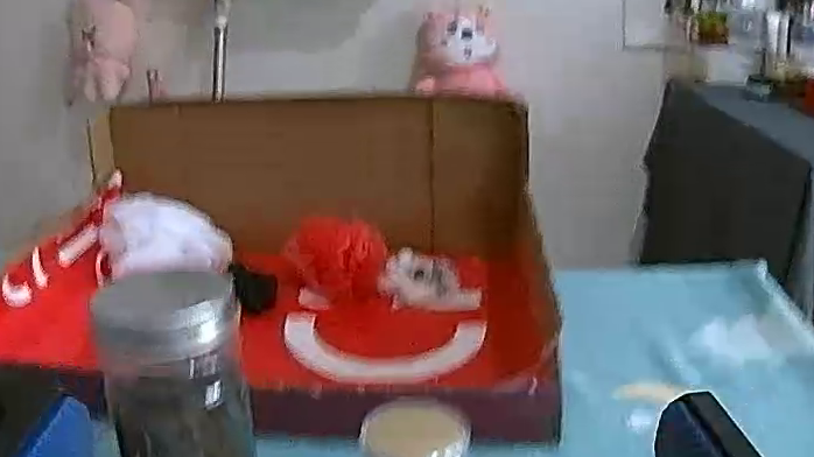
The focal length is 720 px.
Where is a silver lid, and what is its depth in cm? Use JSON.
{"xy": [145, 317], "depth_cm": 24.1}
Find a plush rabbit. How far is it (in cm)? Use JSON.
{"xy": [106, 18], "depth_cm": 141.2}
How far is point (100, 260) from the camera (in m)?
0.54
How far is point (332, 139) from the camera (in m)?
0.59
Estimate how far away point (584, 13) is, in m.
1.37
